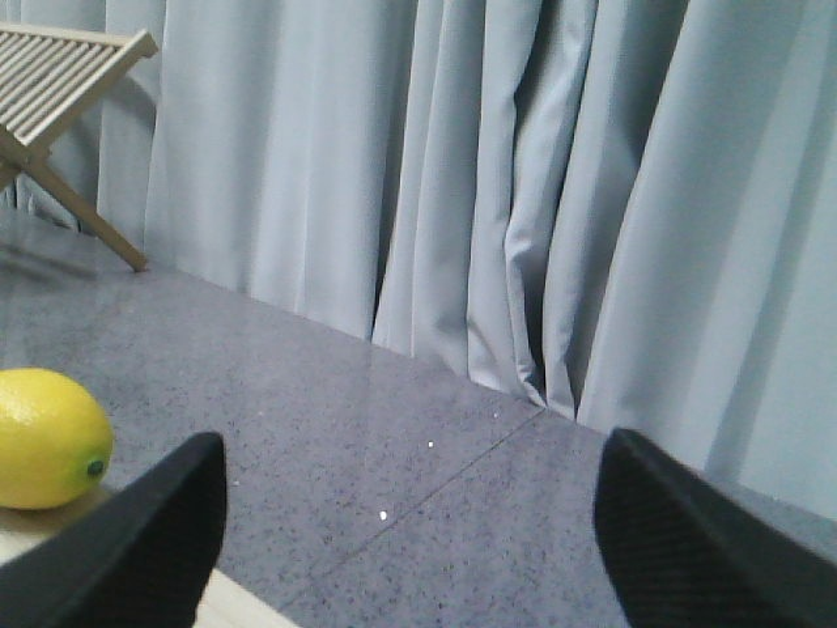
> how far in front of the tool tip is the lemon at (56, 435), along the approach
approx. 15.6 cm
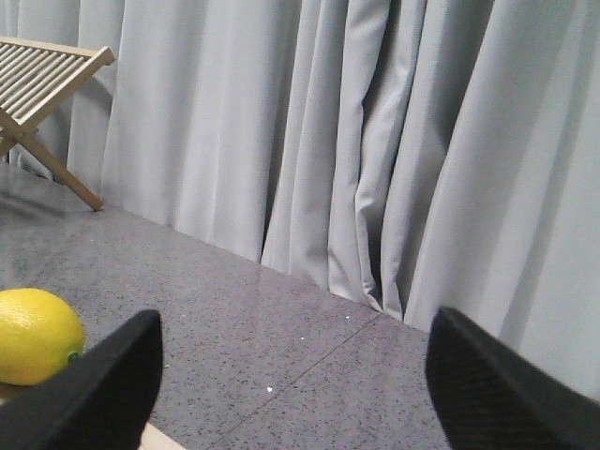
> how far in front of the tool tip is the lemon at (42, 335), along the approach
approx. 16.2 cm
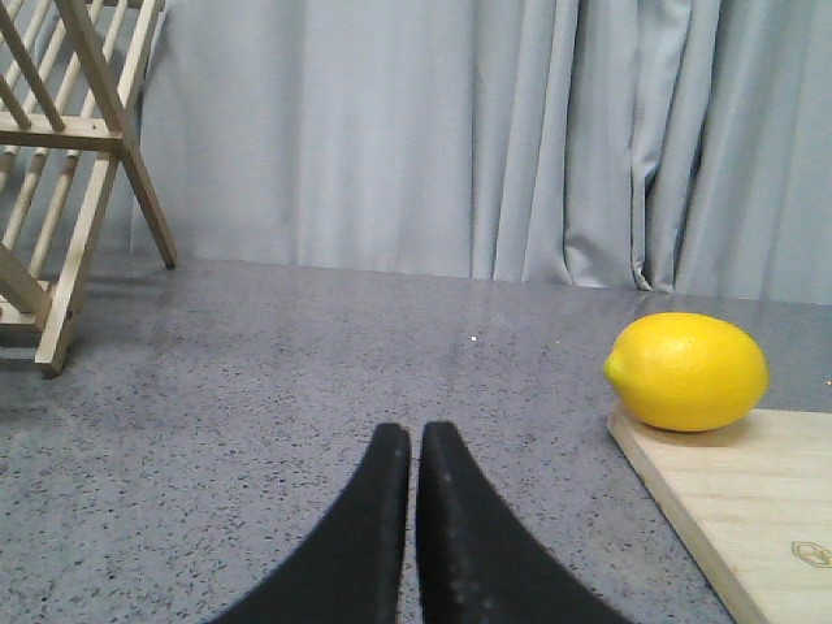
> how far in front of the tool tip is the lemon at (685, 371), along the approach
approx. 19.2 cm
